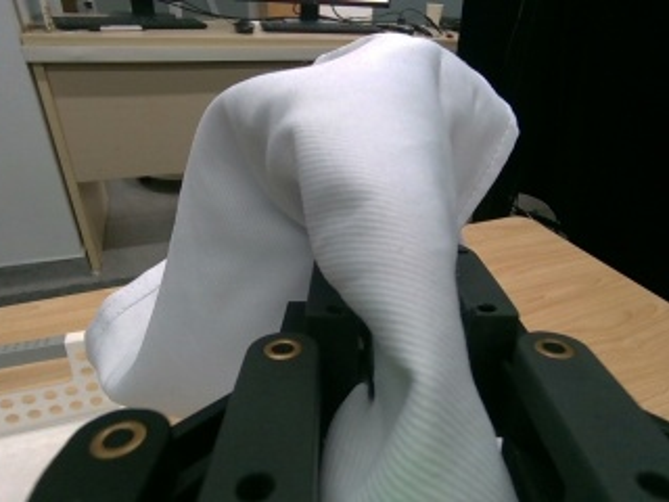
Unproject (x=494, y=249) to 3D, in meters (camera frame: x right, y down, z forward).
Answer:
(0.220, -0.001, 0.619)

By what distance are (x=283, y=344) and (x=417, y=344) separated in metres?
0.022

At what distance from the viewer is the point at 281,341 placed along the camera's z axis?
0.075 m

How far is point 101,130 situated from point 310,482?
1526mm

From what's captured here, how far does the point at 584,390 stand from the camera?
0.203ft

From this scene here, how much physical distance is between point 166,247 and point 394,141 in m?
1.730

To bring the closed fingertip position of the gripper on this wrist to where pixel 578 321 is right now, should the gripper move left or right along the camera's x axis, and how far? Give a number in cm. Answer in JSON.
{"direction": "right", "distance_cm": 25.6}

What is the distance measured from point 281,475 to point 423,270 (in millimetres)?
38

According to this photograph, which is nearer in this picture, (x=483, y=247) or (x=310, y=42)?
(x=483, y=247)

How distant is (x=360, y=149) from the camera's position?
0.082 m

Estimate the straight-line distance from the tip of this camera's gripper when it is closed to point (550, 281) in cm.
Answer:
51.8

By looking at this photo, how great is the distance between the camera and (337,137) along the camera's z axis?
0.273 ft

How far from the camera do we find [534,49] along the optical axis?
1.238 meters

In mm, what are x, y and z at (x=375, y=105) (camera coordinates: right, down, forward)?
(8, -28, 87)

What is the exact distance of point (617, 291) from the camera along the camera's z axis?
0.546 meters

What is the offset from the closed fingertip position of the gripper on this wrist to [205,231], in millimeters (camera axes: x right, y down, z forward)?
(-47, -13, 11)

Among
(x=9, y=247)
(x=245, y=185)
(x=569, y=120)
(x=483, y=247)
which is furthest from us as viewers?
(x=9, y=247)

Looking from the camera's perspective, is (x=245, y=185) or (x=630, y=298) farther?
(x=630, y=298)

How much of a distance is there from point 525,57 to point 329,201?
4.554ft

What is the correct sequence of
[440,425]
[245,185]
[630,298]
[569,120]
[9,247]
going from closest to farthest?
[440,425] → [245,185] → [630,298] → [569,120] → [9,247]

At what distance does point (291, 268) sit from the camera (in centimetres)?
11.2

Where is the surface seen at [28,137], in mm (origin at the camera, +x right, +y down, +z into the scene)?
(-853, -318, 1277)

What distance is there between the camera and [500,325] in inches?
3.04

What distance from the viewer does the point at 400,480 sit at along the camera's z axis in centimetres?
6.2

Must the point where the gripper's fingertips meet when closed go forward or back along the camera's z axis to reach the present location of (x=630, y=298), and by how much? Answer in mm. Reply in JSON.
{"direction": "forward", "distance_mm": 423}

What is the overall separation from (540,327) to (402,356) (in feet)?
1.539

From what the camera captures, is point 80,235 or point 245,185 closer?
point 245,185
